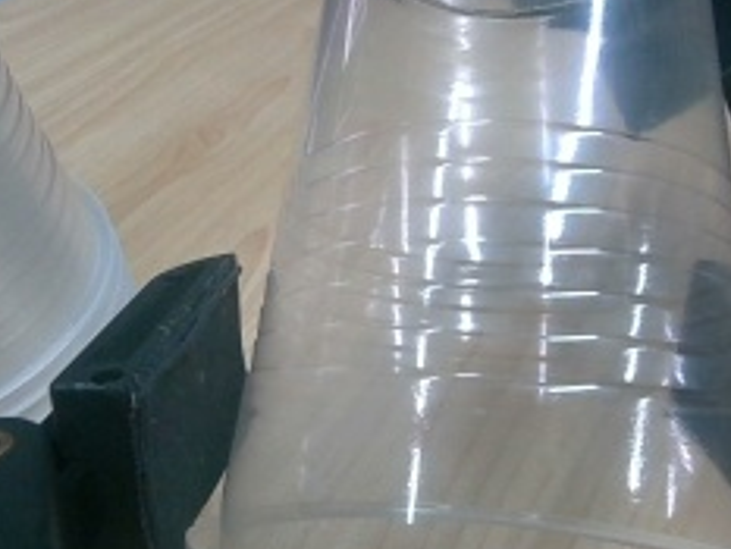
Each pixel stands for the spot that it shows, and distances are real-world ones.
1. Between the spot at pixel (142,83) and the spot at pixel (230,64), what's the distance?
45 mm.
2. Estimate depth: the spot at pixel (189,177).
290 mm.
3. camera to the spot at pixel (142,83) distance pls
341 mm.
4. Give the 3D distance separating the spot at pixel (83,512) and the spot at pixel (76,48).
348 mm.
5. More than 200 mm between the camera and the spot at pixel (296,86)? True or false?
True.
